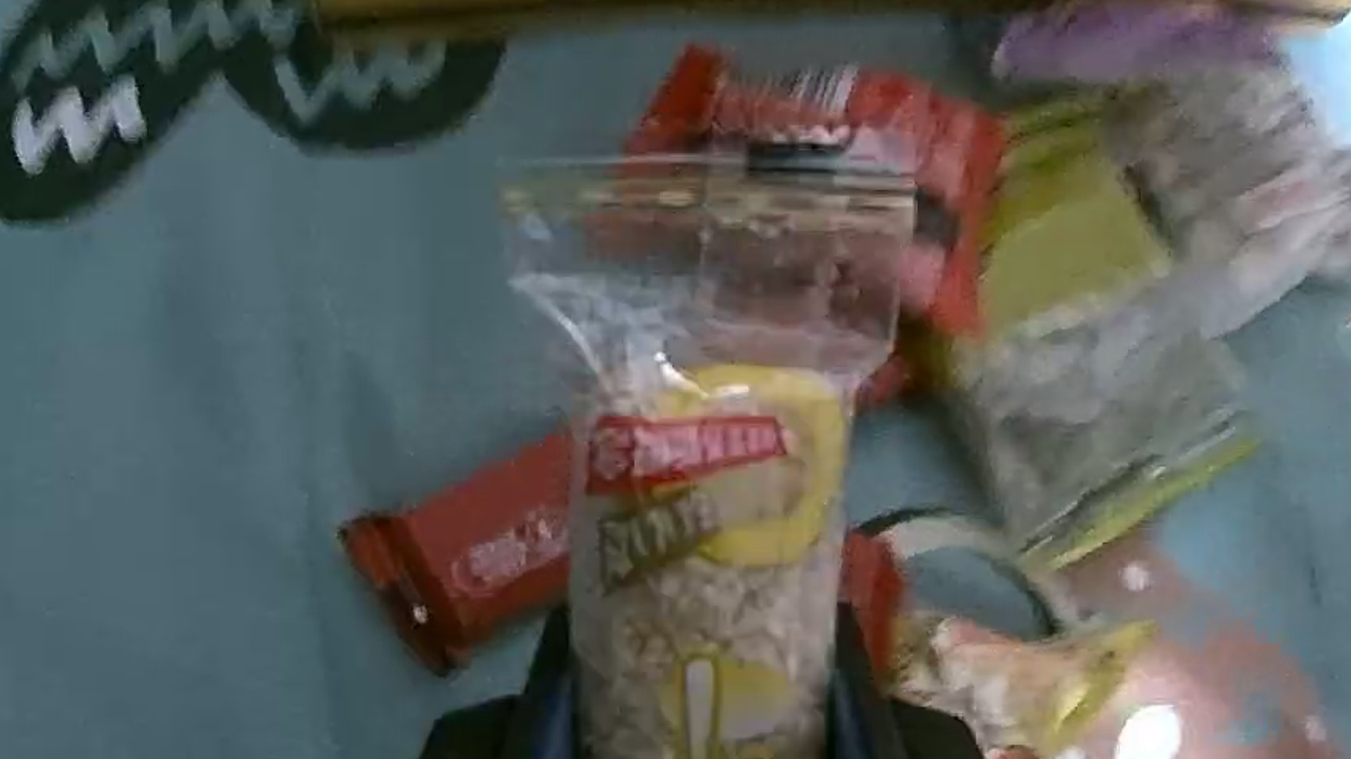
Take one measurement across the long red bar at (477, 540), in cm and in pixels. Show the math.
Physical span ≈ 2.9 cm
Edges: (453, 484), (514, 625)
Apparent span = √((514 - 453)² + (625 - 484)²) = 154 px
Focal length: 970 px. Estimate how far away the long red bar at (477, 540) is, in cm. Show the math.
Distance from the camera = focal length · physical span / apparent span = 970 · 2.9 / 154 = 18.3 cm
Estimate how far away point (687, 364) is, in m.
0.102
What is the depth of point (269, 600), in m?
0.182
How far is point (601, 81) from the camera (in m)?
0.224
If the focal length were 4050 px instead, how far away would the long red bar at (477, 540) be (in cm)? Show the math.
Distance from the camera = focal length · physical span / apparent span = 4050 · 2.9 / 154 = 76.3 cm
